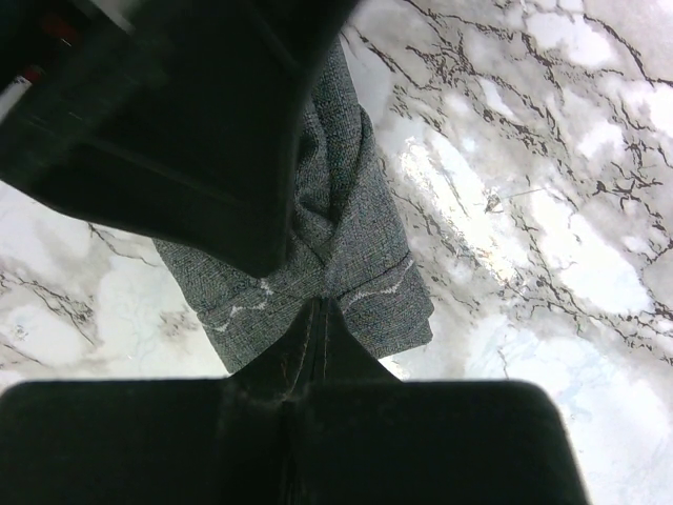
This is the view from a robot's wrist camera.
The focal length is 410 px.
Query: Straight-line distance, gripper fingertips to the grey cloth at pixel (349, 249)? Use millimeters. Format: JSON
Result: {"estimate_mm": 24}
